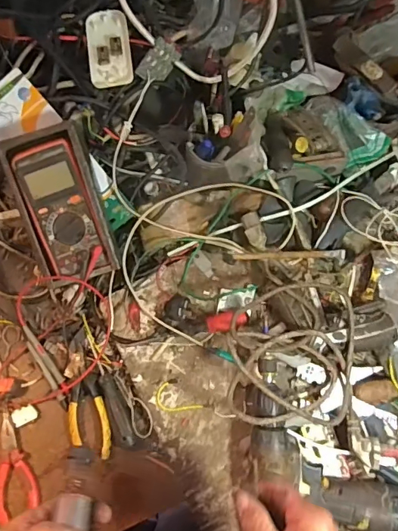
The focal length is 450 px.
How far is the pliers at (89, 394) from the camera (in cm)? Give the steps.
Opposite edges: (82, 329), (104, 460)
Real span across the line of sight: about 18.6 cm
Apparent span = sqrt((104 - 82)^2 + (460 - 329)^2) = 133 px
Depth = focal length * real span / apparent span = 450 * 18.6 / 133 = 62.9 cm
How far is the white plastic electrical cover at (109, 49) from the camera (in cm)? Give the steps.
Opposite edges: (104, 10), (113, 88)
Real span across the line of sight: about 11.2 cm
Apparent span = sqrt((113 - 104)^2 + (88 - 10)^2) = 79 px
Depth = focal length * real span / apparent span = 450 * 11.2 / 79 = 63.8 cm
